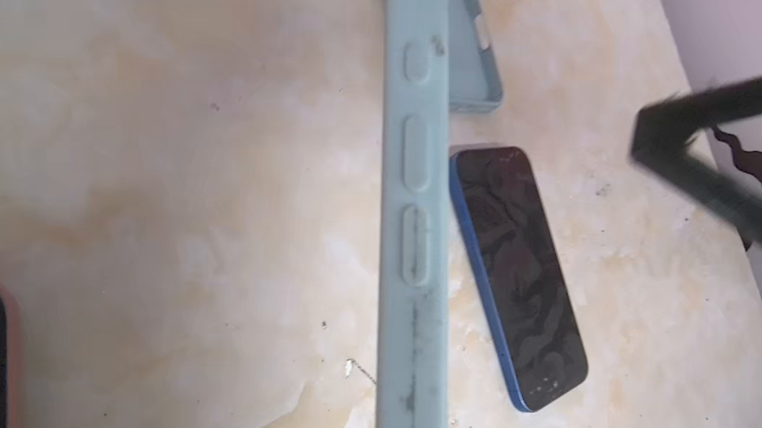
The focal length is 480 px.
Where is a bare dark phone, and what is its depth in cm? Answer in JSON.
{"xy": [496, 201], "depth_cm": 29.3}
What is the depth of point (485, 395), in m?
0.265
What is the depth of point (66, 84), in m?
0.176
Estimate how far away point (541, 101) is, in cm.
36.4
